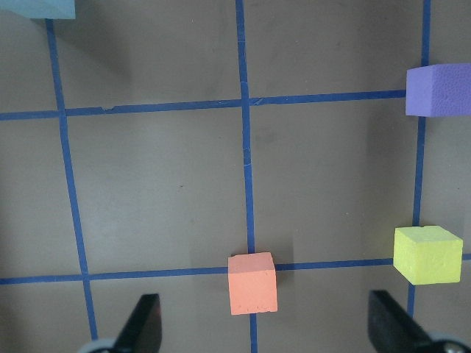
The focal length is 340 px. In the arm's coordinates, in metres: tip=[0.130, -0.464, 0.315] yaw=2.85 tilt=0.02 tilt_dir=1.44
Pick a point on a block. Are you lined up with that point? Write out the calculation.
Block: at (427, 251)
Where the gripper would land: (245, 188)
Gap right in the image ~ 0.224 m
Gap up in the image ~ -0.076 m
Image right, in the arm's axes = (cos(yaw), sin(yaw)) = (cos(2.85), sin(2.85)) = (-0.958, 0.287)
Image up, in the arm's axes = (-sin(yaw), cos(yaw)) = (-0.287, -0.958)
Move = gap right * image right + gap up * image up = 0.224 * (-0.958, 0.287) + (-0.076) * (-0.287, -0.958) = (-0.193, 0.137) m
New position = tip + move = (0.130, -0.464) + (-0.193, 0.137) = (-0.063, -0.327) m
Distance to move = sqrt((-0.193)**2 + 0.137**2) = 0.237 m
Lined up (within 0.02 m)? 0.237 >= 0.02, so no
